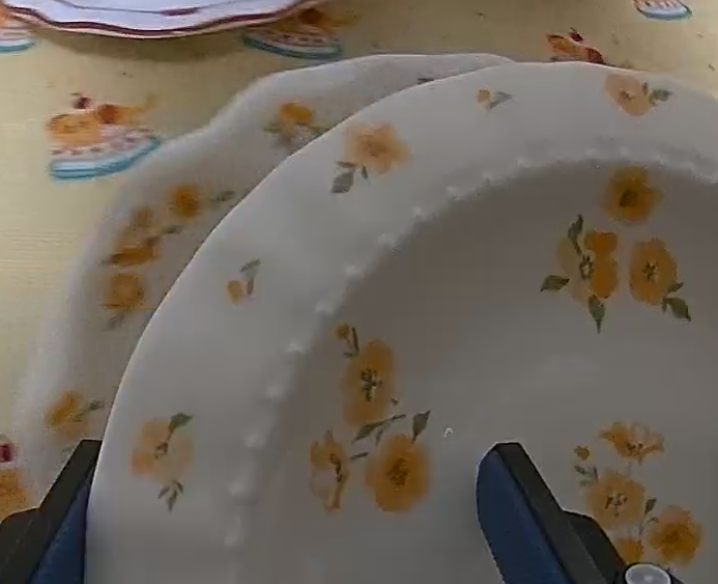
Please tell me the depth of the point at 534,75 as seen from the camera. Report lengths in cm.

Close to 12.6 cm.

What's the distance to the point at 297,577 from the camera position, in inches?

Maybe 4.0 in.

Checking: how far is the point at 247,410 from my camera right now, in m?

Its depth is about 0.098 m.

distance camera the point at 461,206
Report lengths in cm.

About 11.5 cm from the camera.

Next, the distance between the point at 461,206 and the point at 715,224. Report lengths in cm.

Around 6.3 cm, point to point.

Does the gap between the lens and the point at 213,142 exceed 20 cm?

no

